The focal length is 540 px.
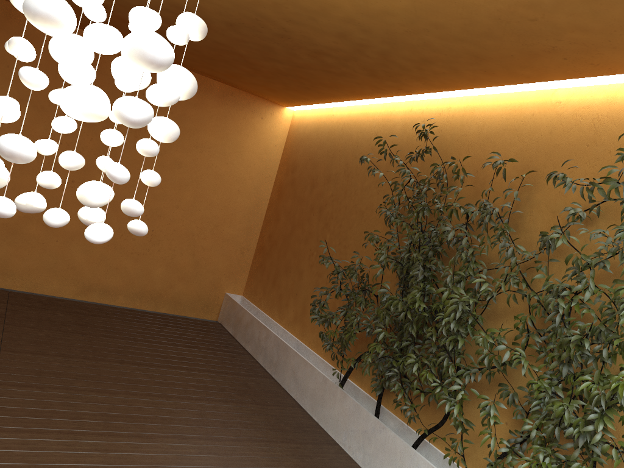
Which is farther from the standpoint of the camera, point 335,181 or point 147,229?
point 335,181

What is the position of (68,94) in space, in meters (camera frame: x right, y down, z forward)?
(-0.74, -0.43, 1.65)

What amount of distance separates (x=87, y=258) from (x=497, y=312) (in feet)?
15.7

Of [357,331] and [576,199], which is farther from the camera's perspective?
[357,331]

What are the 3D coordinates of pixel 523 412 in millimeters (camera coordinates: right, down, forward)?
(1239, 1046, 3171)

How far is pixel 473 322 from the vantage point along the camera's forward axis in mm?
3475

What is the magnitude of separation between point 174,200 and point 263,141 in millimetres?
1399

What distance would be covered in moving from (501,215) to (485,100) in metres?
0.98

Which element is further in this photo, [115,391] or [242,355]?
[242,355]

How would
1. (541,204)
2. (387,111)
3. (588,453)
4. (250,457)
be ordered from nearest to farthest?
(588,453) < (541,204) < (250,457) < (387,111)

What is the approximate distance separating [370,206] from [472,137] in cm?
130

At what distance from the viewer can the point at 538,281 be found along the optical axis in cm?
340

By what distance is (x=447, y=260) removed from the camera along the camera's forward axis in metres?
4.13

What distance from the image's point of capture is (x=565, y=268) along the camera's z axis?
326cm

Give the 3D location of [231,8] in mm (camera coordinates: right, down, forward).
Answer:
(-578, -1611, 3865)

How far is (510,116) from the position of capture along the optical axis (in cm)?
391

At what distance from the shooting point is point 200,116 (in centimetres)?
671

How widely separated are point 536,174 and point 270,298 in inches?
150

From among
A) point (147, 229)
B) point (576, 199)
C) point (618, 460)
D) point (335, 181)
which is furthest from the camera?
point (335, 181)

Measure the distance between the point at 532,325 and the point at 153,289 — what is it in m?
4.88

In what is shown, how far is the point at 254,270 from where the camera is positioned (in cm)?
721

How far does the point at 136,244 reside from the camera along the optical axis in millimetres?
6609

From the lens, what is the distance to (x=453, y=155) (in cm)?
434
